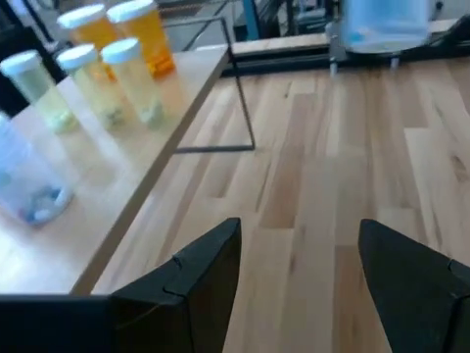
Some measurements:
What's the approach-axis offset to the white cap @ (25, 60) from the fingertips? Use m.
Close to 0.161 metres.
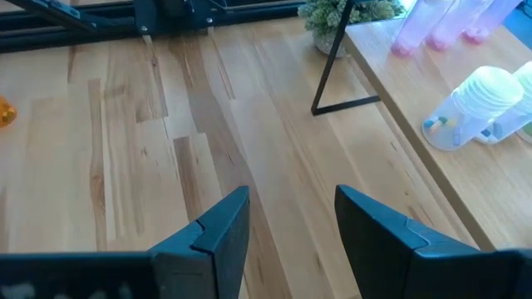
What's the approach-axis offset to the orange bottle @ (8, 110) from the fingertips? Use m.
Close to 0.246 metres.
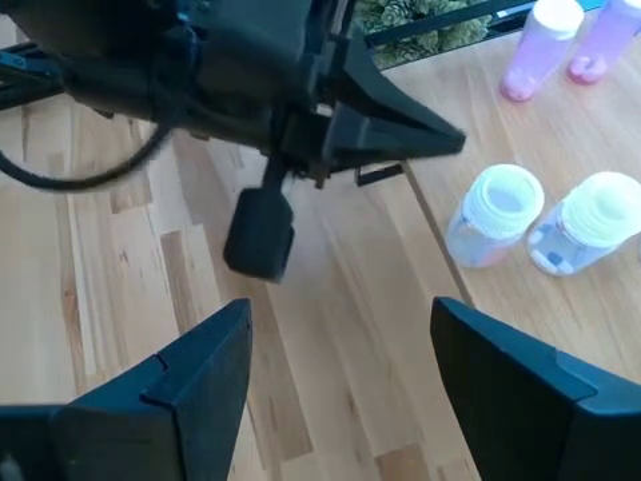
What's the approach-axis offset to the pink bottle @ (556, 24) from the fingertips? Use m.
Close to 0.164 metres.
